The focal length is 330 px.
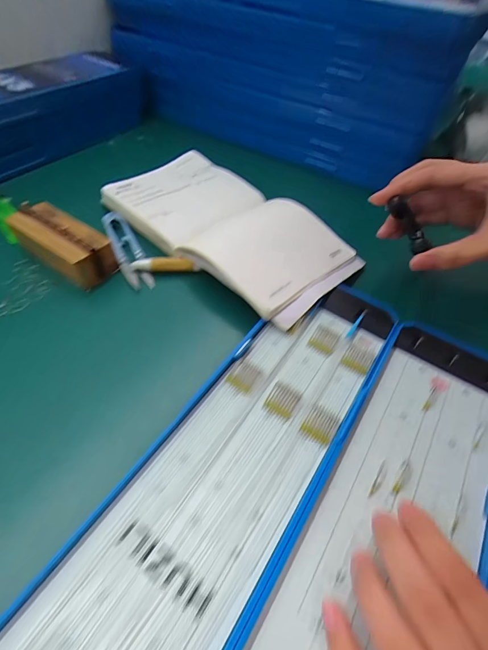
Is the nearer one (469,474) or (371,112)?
(469,474)

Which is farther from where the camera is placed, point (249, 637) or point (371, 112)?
point (371, 112)

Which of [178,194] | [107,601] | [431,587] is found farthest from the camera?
[178,194]

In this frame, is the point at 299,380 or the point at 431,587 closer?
the point at 431,587

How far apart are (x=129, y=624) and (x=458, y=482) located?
0.18 meters

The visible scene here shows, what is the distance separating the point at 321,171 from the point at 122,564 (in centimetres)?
44.9

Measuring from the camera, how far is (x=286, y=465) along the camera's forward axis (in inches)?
7.66

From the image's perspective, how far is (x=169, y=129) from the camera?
19.74 inches

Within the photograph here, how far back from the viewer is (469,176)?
23.9cm

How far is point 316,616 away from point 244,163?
1.570ft

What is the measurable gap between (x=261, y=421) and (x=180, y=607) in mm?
99

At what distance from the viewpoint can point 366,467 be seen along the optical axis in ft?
0.64

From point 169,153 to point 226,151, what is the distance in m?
0.09

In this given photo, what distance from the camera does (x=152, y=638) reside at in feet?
0.47

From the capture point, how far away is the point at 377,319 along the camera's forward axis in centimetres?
26.2

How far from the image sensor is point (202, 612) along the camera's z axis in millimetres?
151

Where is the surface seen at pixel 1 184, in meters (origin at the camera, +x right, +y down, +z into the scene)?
(-0.288, -0.167, 0.393)

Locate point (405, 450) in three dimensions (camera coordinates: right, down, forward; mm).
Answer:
(99, 77, 203)

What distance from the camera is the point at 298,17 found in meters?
0.36

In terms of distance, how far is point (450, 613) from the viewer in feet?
0.40

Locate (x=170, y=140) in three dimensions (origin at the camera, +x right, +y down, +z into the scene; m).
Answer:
(-0.110, -0.279, 0.498)

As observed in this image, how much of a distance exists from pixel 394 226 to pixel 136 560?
29.2cm

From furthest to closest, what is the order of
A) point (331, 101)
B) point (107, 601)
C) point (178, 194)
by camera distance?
point (331, 101) > point (178, 194) > point (107, 601)
